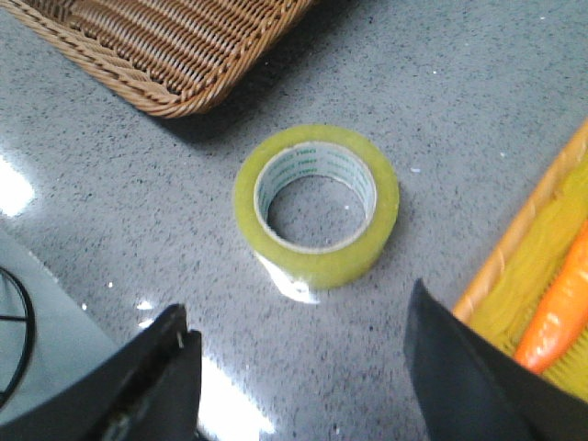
[request] Estimate how far from the lens pixel <23, 195> is.
[reply] 371mm.
[request] Pixel <448, 405> and pixel <293, 87>: which one is nearer to the camera?
[reply] Pixel <448, 405>.
[request] How much distance separates the camera from pixel <104, 64>?
[reply] 329mm.
[request] Judging from the image, how far is pixel <446, 111> from pixel <293, 87>?
[reply] 129mm.
[request] Which would the camera see as farther away: pixel <576, 223> or pixel <446, 111>?
[reply] Pixel <446, 111>.
[request] Say the depth of pixel <453, 412>.
[reply] 87mm.
